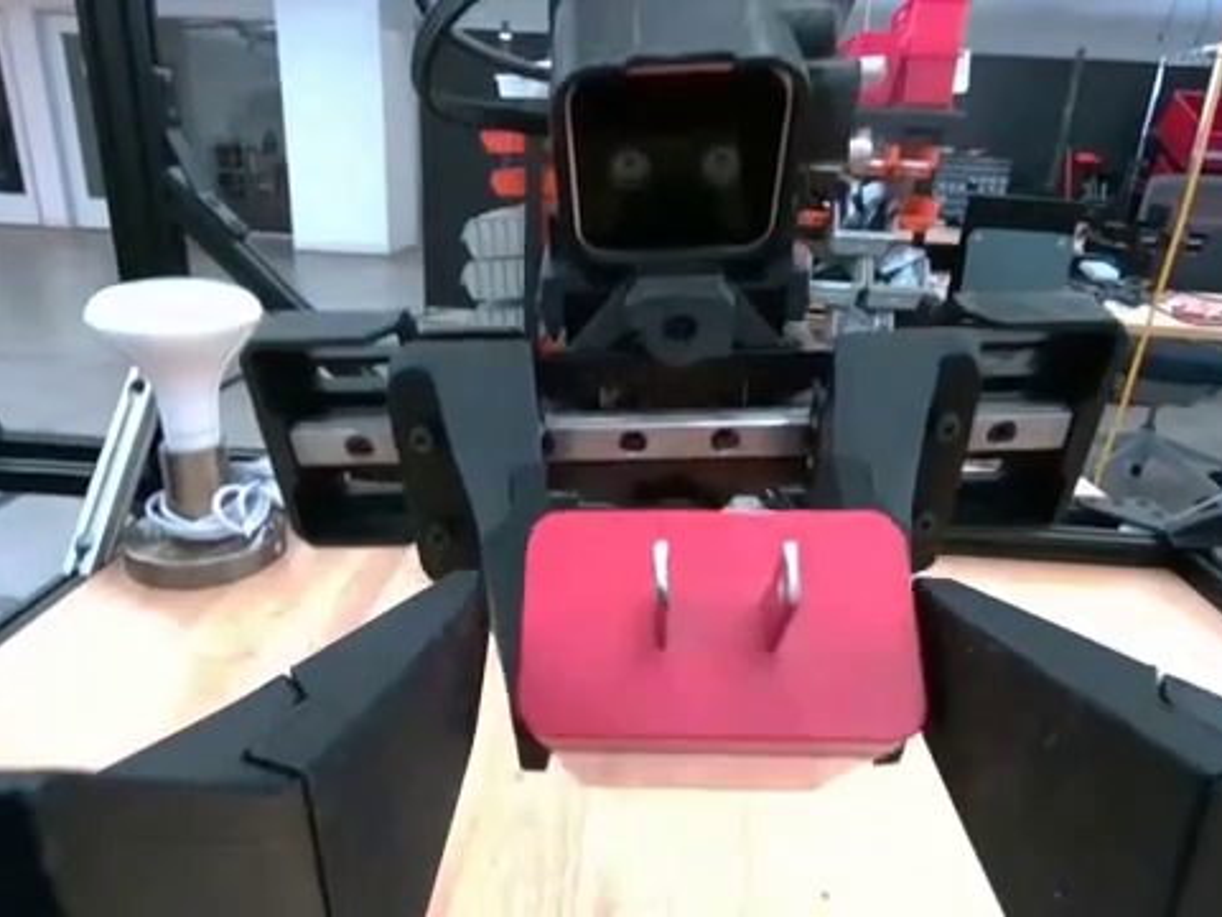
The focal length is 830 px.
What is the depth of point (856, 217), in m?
2.044
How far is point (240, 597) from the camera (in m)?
0.493
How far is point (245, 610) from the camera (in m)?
0.482
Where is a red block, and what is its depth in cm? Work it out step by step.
Location: (721, 671)
Edge pixels: (523, 630), (915, 634)
Size in the image = sqrt((915 - 523)**2 + (634 - 630)**2) = 392 px
Actual size ~ 4.5 cm
Depth = focal length * actual size / size in the image = 830 * 4.5 / 392 = 9.5 cm
